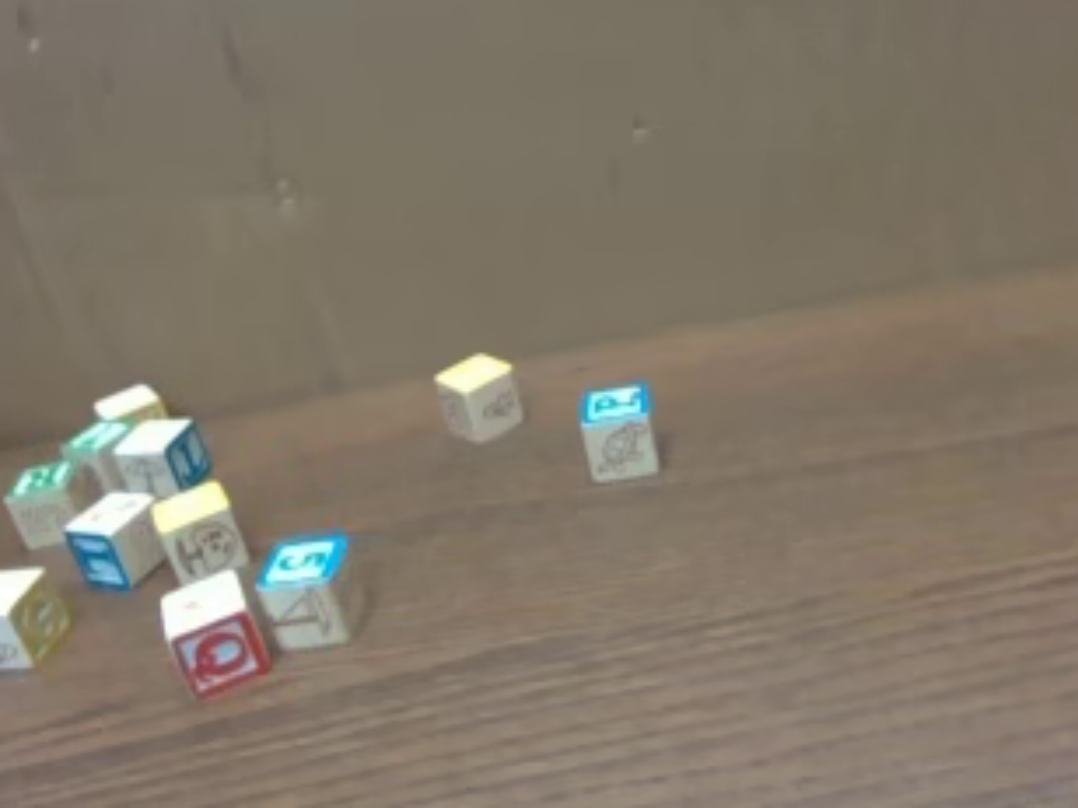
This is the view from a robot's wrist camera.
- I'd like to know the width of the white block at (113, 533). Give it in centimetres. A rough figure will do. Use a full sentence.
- The true width of the white block at (113, 533) is 4 centimetres.
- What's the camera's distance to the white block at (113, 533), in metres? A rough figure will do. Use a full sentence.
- The depth of the white block at (113, 533) is 0.48 metres.
